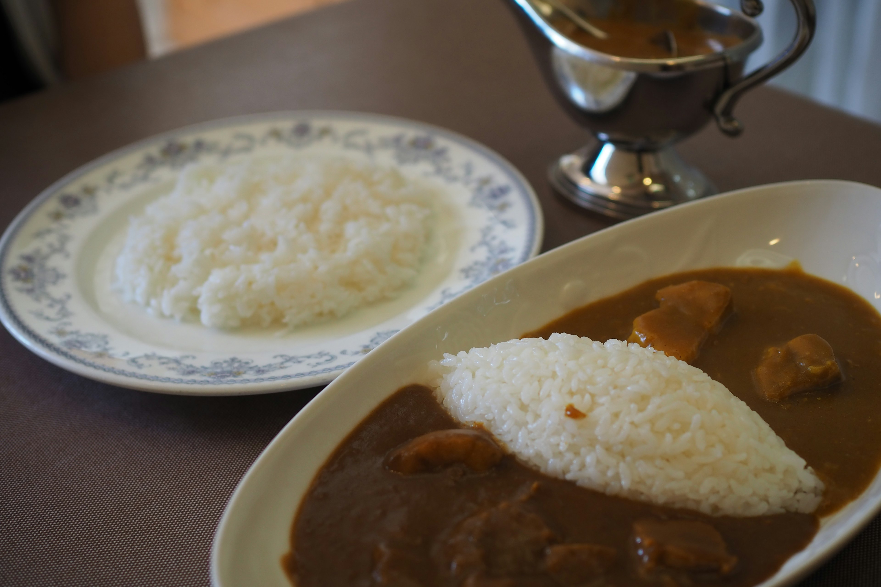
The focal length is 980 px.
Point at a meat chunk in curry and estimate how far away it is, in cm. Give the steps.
Pixel: (446, 452)
Opposite edges: (388, 458), (500, 447)
Size in the image = √((500 - 388)² + (458 - 447)²) = 113 px
Real size ≈ 3.7 cm
Depth = focal length · real size / size in the image = 980 · 3.7 / 113 = 32.1 cm
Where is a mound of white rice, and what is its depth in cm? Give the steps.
Pixel: (627, 423)
Opposite edges: (434, 363), (820, 487)
Size in the image = √((820 - 434)² + (487 - 363)²) = 405 px
Real size ≈ 13.7 cm
Depth = focal length · real size / size in the image = 980 · 13.7 / 405 = 33.2 cm
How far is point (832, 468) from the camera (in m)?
0.327
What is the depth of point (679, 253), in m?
0.407
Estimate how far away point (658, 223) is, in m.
0.401
